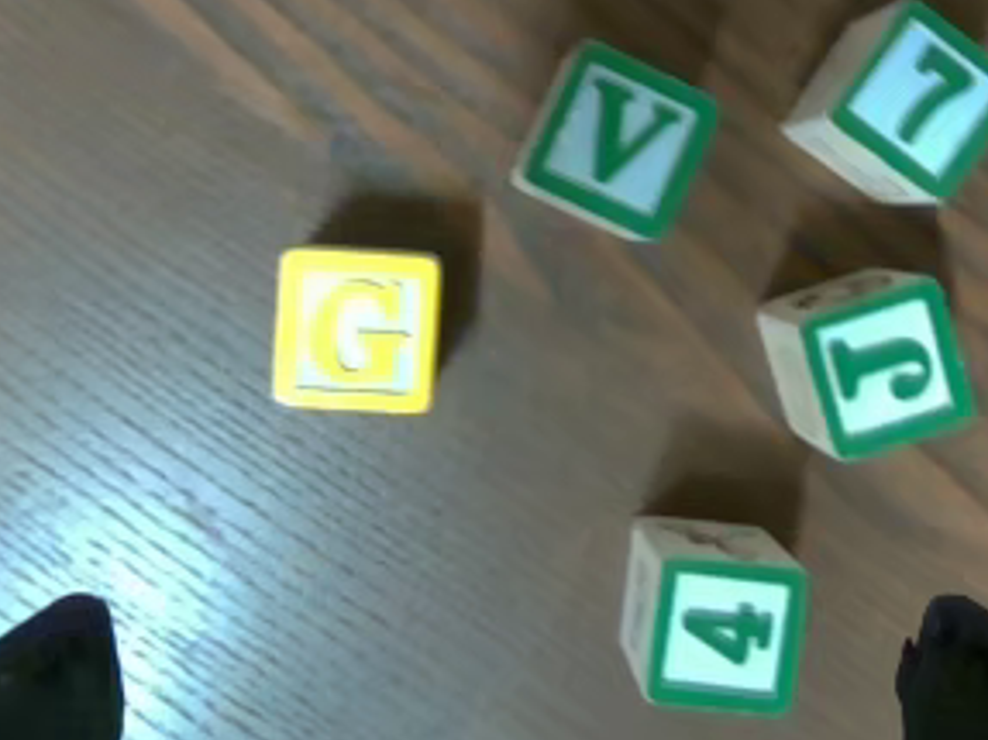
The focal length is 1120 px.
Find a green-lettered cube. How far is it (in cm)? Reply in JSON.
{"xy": [714, 621], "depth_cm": 22.2}
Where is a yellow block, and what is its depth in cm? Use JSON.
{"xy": [363, 297], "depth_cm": 21.4}
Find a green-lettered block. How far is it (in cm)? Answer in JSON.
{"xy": [858, 335], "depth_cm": 22.0}
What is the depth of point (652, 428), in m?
0.250
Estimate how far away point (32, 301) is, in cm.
24.1
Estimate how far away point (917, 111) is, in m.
0.219
